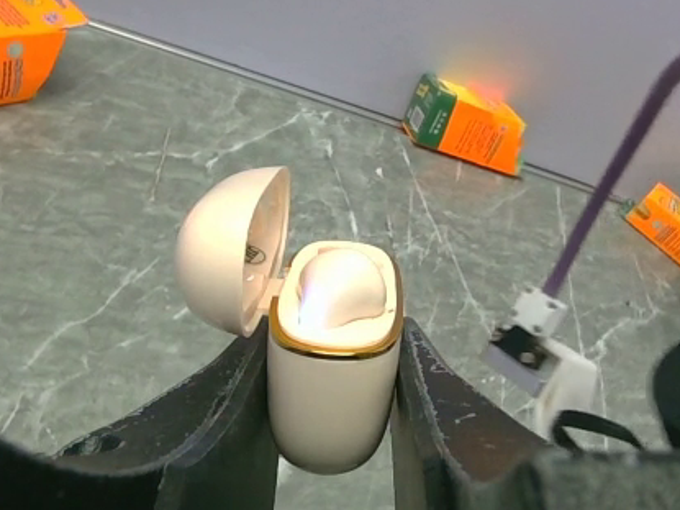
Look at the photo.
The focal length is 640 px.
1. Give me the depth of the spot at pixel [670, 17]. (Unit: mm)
727
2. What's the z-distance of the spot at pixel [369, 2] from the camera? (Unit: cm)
70.9
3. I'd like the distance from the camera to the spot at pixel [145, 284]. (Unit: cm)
47.6
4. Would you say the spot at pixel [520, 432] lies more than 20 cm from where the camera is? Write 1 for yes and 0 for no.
0
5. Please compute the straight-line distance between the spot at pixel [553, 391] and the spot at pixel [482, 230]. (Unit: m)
0.422
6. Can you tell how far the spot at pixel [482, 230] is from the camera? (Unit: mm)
701
